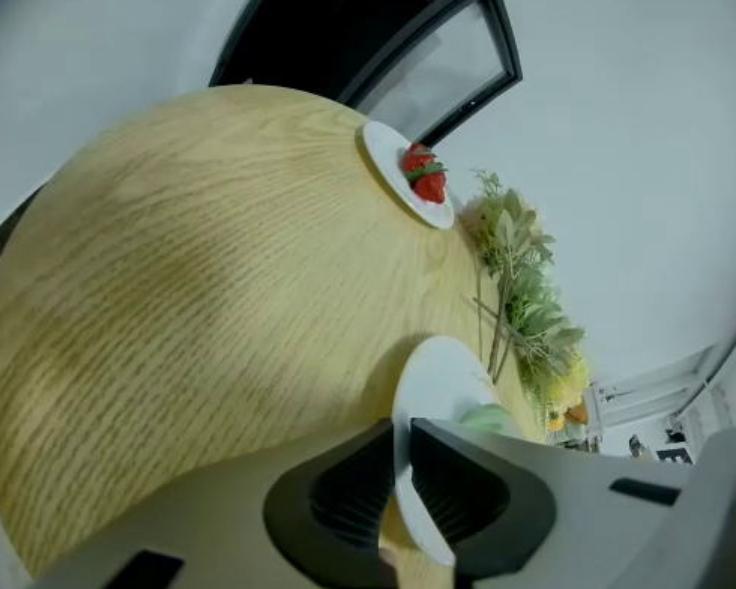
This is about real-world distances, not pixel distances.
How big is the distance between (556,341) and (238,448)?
36.6 cm

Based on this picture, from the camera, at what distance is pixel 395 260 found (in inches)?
6.75

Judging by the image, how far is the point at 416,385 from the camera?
12.7 cm

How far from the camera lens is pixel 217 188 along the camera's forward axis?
9.8 centimetres

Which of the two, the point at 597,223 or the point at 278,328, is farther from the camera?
the point at 597,223

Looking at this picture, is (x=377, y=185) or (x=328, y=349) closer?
(x=328, y=349)

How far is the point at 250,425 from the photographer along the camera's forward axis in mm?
73

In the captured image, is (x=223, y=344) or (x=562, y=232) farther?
(x=562, y=232)

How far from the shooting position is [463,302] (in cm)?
22.6

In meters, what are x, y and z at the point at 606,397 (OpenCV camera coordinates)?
(2.604, 1.113, 1.541)

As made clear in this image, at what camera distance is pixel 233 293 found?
0.291 feet

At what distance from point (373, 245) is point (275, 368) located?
10.6 centimetres

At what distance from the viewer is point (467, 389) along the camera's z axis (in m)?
0.15

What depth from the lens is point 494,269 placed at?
321mm

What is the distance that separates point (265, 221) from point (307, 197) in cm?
3.6

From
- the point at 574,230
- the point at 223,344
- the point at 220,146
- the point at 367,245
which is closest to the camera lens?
the point at 223,344

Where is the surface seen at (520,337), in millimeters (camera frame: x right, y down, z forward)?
(205, 56, 261)

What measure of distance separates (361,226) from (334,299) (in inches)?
2.56

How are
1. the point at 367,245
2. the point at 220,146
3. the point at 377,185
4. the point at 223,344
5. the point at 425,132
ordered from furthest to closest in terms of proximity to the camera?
the point at 425,132 → the point at 377,185 → the point at 367,245 → the point at 220,146 → the point at 223,344

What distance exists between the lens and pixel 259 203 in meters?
0.11

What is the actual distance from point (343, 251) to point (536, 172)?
0.98 meters

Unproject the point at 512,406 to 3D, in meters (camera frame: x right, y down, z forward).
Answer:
(0.174, 0.136, 0.221)

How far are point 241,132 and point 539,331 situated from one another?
387 millimetres
